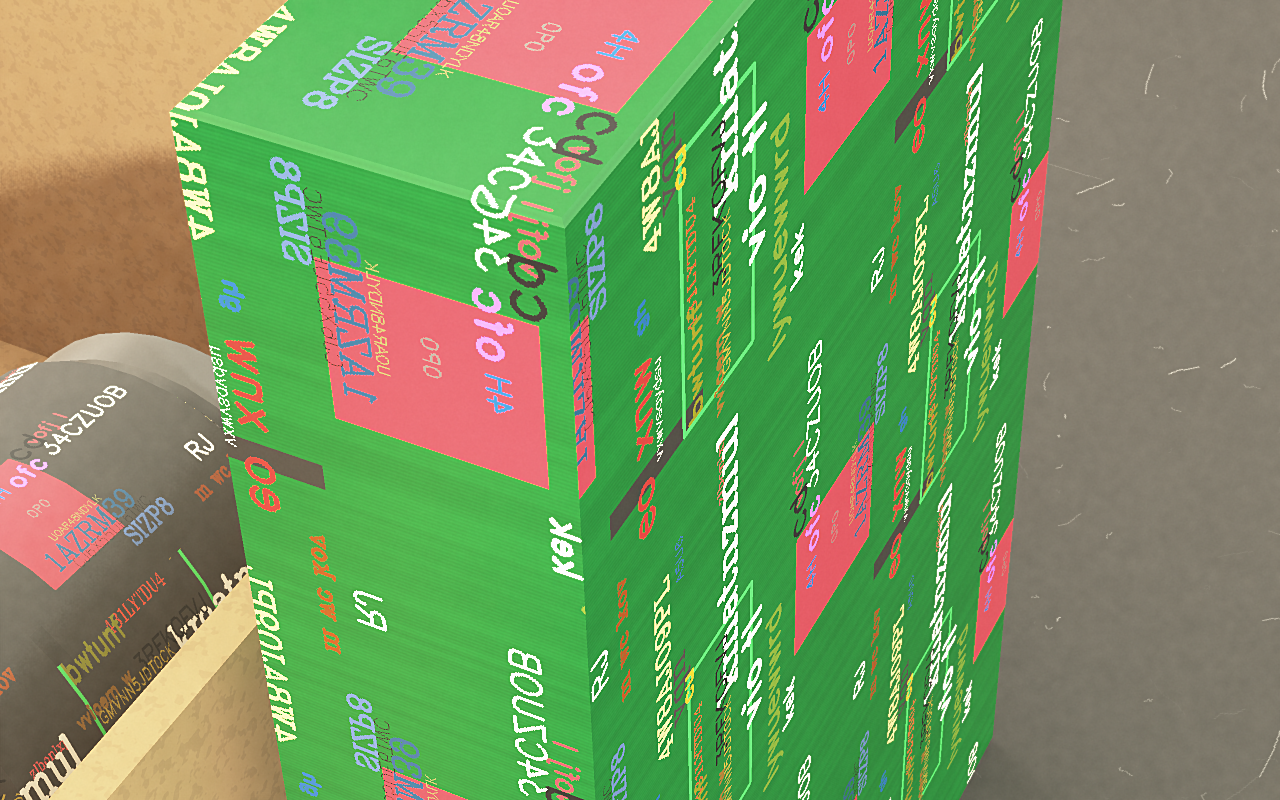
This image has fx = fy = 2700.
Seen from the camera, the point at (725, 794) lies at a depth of 17.0 inches.
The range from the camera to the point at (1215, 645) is 24.9 inches.
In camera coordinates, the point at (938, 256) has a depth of 17.9 inches.
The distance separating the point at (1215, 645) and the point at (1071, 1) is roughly 10.7 inches.
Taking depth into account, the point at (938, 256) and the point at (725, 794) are 3.8 inches apart.
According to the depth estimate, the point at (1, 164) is 26.5 inches from the camera.
